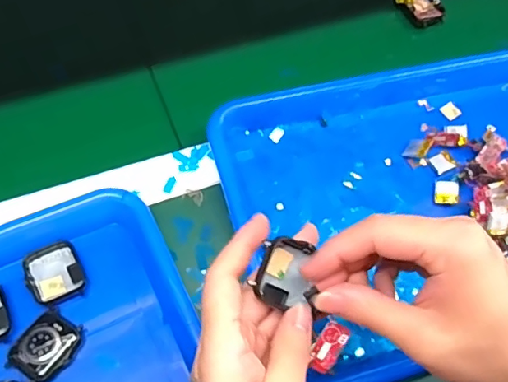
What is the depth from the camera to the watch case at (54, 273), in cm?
36.9
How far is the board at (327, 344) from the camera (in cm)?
27.7
